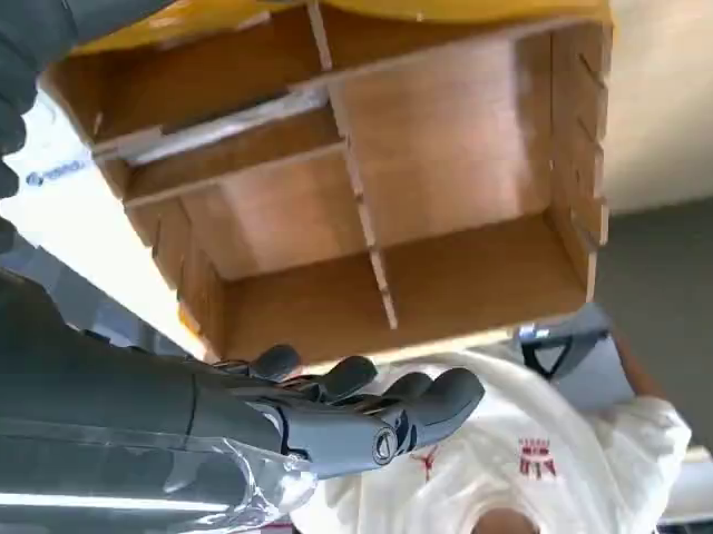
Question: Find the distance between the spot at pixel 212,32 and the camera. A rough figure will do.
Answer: approx. 0.20 m

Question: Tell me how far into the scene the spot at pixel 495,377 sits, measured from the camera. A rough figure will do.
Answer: approx. 0.87 m

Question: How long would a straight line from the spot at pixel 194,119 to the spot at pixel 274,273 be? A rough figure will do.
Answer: approx. 0.12 m

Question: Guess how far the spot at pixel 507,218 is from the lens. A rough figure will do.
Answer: approx. 0.26 m

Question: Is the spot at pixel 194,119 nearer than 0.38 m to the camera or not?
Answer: yes

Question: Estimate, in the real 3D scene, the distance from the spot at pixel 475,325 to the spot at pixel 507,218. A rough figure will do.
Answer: approx. 0.07 m

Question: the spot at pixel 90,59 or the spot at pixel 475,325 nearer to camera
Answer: the spot at pixel 90,59

